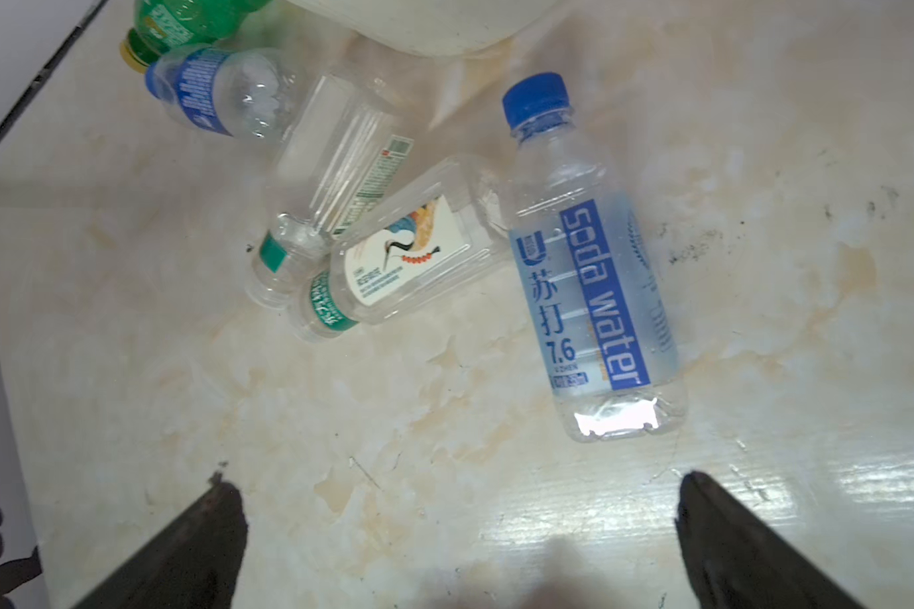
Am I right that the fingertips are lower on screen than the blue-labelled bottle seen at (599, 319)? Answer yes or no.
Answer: yes
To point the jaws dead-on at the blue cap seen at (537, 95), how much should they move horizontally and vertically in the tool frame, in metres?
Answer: right: 0.041 m, up: 0.051 m
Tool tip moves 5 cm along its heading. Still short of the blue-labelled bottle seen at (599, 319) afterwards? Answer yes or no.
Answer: yes
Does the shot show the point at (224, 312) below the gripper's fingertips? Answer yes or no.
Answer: no
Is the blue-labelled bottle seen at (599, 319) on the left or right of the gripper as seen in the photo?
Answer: right
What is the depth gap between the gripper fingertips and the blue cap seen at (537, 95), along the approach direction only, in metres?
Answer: 0.160 m
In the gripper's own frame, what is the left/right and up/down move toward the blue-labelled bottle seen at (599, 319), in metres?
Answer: right: 0.062 m, down: 0.024 m
